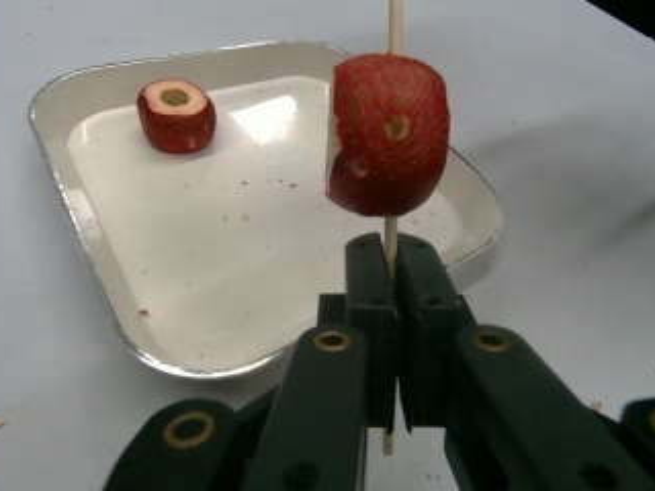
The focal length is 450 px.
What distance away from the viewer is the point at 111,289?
0.137 meters

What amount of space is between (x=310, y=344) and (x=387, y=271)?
0.026m

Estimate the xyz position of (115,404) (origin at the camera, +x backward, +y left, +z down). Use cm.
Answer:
(-12.7, 6.0, 4.5)

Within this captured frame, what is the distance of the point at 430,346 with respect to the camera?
0.237ft

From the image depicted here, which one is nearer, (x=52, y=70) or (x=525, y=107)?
(x=52, y=70)

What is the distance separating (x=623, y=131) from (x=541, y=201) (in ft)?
0.363

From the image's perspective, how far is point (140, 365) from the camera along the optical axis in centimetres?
13.5

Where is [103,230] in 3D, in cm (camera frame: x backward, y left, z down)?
(-16.0, 8.0, -0.5)

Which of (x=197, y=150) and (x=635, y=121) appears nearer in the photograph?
(x=197, y=150)

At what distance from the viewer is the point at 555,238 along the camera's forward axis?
202mm

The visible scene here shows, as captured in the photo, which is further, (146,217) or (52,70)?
(52,70)

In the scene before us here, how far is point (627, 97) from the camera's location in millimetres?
305

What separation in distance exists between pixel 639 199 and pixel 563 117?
70 millimetres

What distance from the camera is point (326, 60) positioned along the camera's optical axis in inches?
9.33

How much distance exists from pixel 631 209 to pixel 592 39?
0.210 m

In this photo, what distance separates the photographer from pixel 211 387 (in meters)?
0.134

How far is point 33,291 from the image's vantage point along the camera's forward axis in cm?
14.4

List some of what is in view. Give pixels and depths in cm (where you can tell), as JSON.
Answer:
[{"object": "tray", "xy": [217, 244], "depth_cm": 16.3}, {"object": "skewer", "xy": [396, 27]}]
